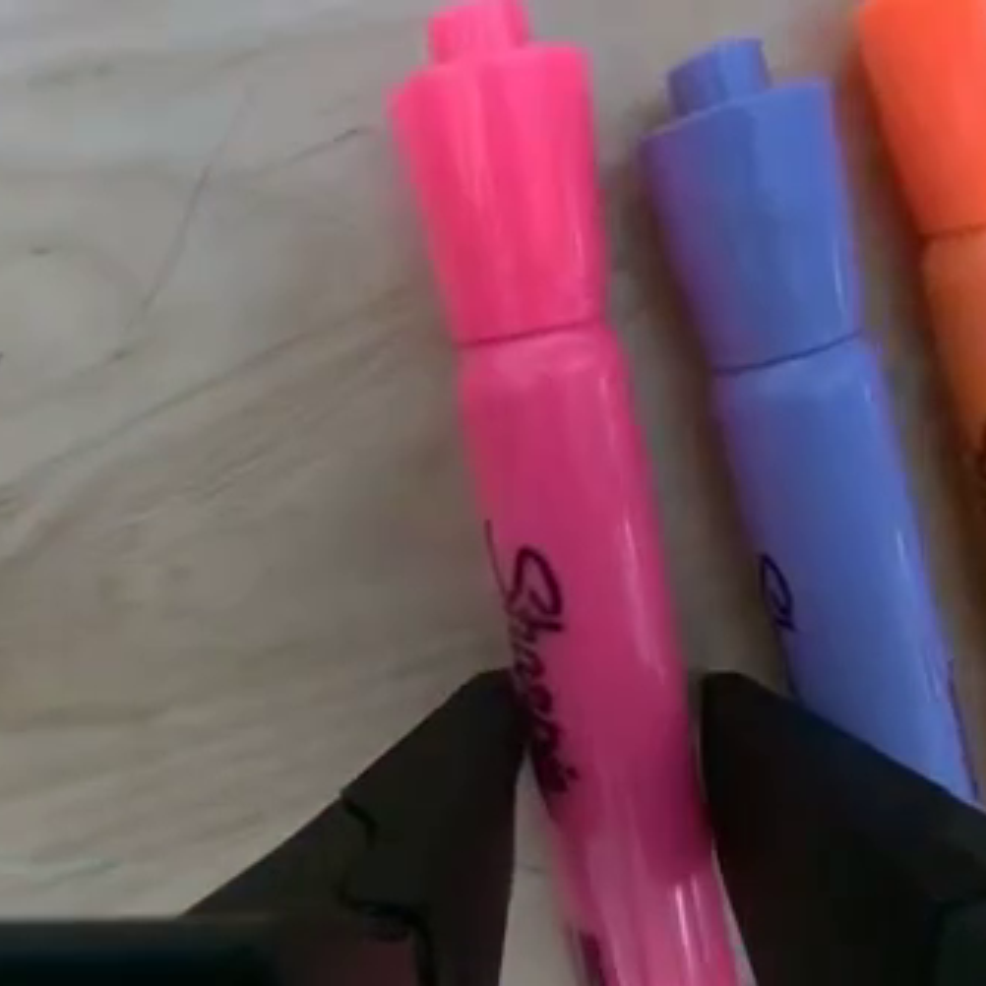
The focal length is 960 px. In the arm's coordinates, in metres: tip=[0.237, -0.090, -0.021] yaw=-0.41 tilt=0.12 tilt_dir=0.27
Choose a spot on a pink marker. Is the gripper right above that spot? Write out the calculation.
Pink marker: pixel (559, 562)
Spot straight below the gripper: (594, 707)
Gap right in the picture ≈ -0.006 m
Gap up in the picture ≈ 0.021 m
Picture right, in the arm's axes = (cos(yaw), sin(yaw)) = (cos(-0.41), sin(-0.41)) = (0.917, -0.399)
Picture up, in the arm's axes = (-sin(yaw), cos(yaw)) = (0.399, 0.917)
Move = gap right × picture right + gap up × picture up = -0.006 × (0.917, -0.399) + 0.021 × (0.399, 0.917) = (0.003, 0.022) m
New position = tip + move = (0.237, -0.090) + (0.003, 0.022) = (0.240, -0.068) m
Distance to move = √(0.003² + 0.022²) = 0.022 m
Lined up (within 0.02 m)? 0.022 ≥ 0.02, so no
